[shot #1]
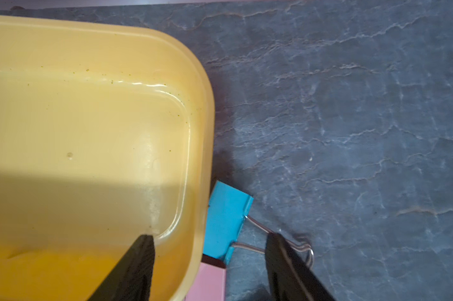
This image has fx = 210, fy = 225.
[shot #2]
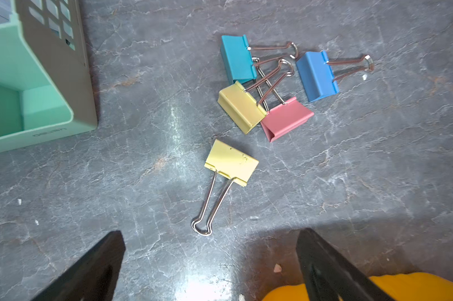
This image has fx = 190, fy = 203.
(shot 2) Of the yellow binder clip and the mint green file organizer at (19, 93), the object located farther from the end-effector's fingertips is the mint green file organizer.
